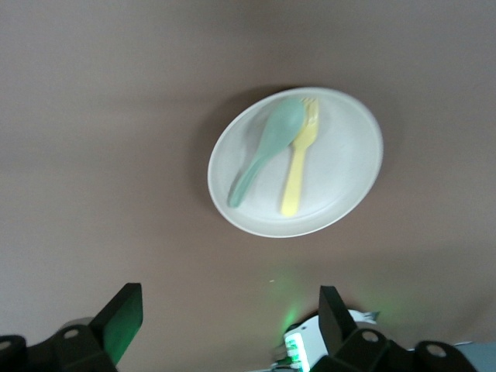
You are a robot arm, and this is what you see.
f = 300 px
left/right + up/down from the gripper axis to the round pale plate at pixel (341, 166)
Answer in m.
right: 0.123, up: 0.072

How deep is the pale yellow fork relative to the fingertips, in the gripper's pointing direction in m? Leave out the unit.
0.198

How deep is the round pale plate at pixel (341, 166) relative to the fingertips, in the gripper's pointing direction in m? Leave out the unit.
0.217

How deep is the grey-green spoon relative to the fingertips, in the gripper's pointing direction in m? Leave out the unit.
0.170

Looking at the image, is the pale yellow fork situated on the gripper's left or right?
right

